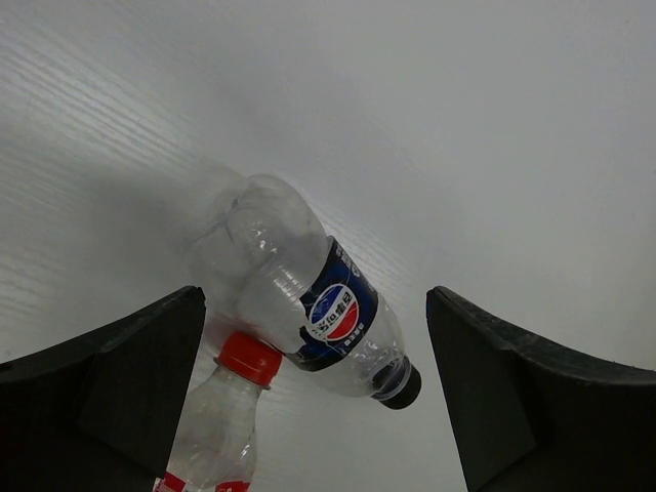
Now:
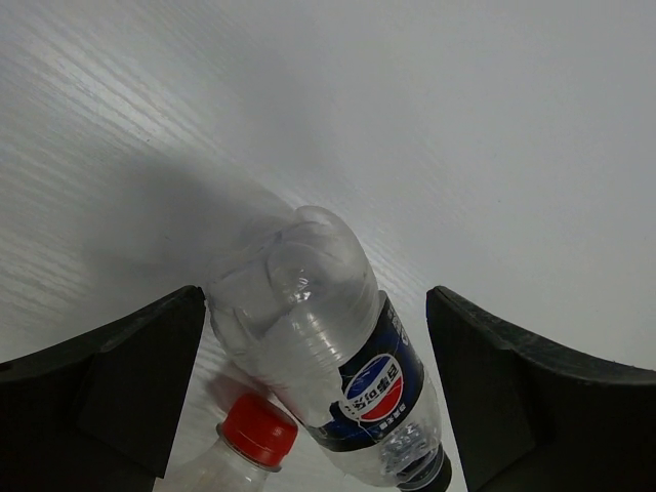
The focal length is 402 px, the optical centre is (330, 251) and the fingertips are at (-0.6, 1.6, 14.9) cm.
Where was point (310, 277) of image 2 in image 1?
[266, 233]
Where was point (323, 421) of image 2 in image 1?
[297, 347]
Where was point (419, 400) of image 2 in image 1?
[375, 319]
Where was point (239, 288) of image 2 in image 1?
[209, 248]
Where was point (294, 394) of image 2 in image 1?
[270, 328]
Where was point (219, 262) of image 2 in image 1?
[188, 230]
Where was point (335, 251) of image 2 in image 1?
[283, 208]
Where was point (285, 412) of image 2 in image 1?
[266, 343]
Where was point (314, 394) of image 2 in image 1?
[285, 325]
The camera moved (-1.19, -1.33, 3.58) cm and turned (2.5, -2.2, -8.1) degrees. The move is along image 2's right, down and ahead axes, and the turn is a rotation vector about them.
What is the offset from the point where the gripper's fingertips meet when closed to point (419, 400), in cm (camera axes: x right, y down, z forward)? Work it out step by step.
In image 1: (375, 319)
Lens distortion: small
Corrected for the turn = (375, 319) rotated by (-2.5, 2.2, 8.1) degrees = (380, 344)
Disparity in y = 344 - 400 = -56 px
Pixels from centre = 344 - 251 = 93 px
Depth = (focal length * move down - pixels from centre * move ahead) / disparity = (402 * (-1.33) - 93 * 3.58) / (-56) = (-534.66 - 332.94) / (-56) = -867.6 / (-56) = 15.5 cm
Right of the camera = (x - centre x) * depth / focal length = (419 - 330) * 15.5 / 402 = 3.4 cm
Down from the camera = (y - centre y) * depth / focal length = (400 - 251) * 15.5 / 402 = 5.7 cm
From the fingertips = (right, down, depth) - fingertips = (3.4, 5.7, 15.5) - (-0.6, 1.6, 14.9) = (4.0, 4.1, 0.6) cm
Between the fingers? no
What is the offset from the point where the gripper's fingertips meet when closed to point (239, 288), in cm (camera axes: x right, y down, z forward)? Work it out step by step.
In image 1: (209, 248)
Lens distortion: small
Corrected for the turn = (209, 248) rotated by (-2.5, 2.2, 8.1) degrees = (226, 250)
Disparity in y = 250 - 288 = -38 px
Pixels from centre = 250 - 251 = -1 px
Depth = (focal length * move down - pixels from centre * move ahead) / disparity = (402 * (-1.33) - (-1) * 3.58) / (-38) = (-534.66 - (-3.58)) / (-38) = -531.08 / (-38) = 14.0 cm
Right of the camera = (x - centre x) * depth / focal length = (239 - 330) * 14.0 / 402 = -3.2 cm
Down from the camera = (y - centre y) * depth / focal length = (288 - 251) * 14.0 / 402 = 1.3 cm
From the fingertips = (right, down, depth) - fingertips = (-3.2, 1.3, 14.0) - (-0.6, 1.6, 14.9) = (-2.6, -0.3, -0.9) cm
Between the fingers? maybe
